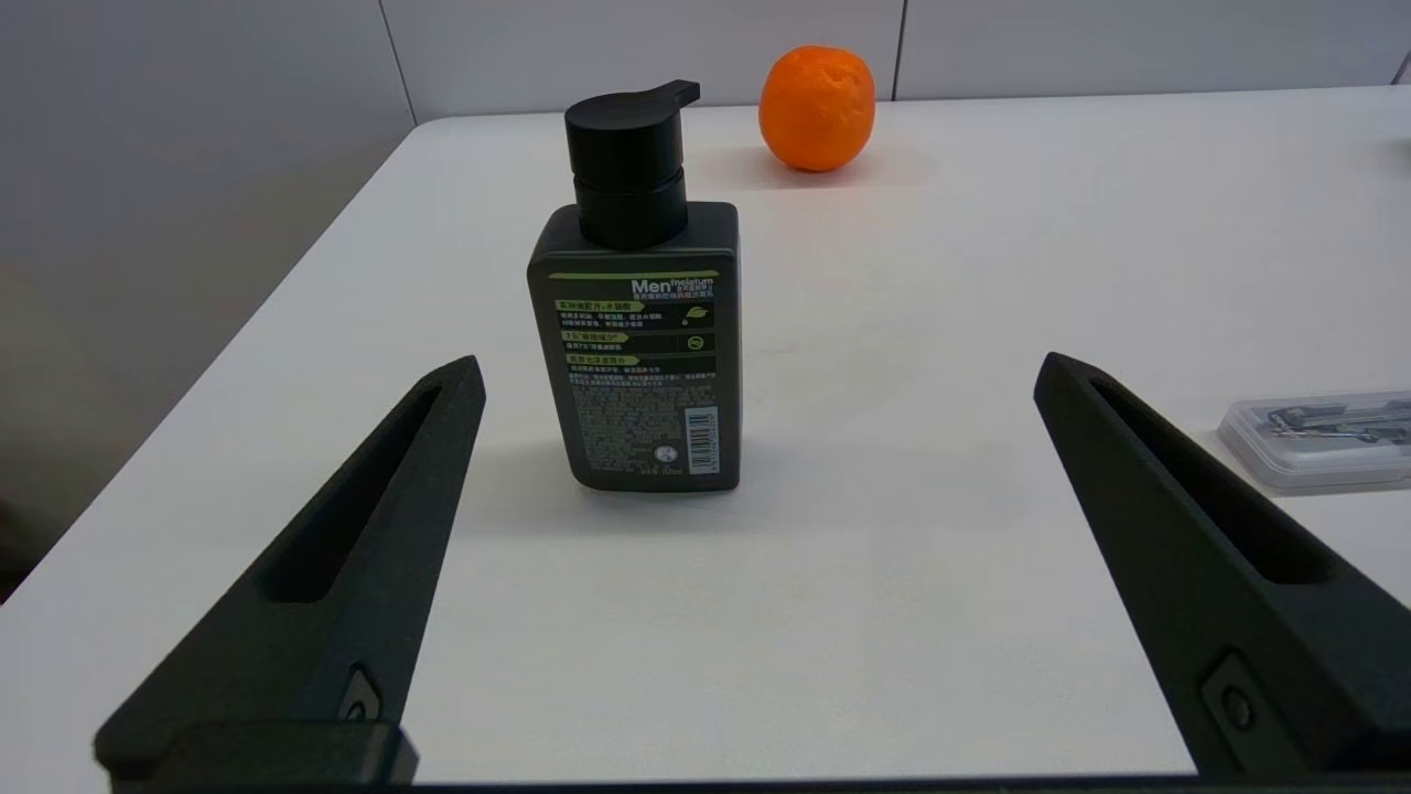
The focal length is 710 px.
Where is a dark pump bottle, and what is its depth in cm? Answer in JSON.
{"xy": [634, 263], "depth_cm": 20.7}
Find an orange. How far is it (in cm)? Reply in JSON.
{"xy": [820, 92], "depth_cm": 43.3}
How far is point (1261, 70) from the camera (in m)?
0.565
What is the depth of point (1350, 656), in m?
0.064
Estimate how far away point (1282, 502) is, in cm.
25.8
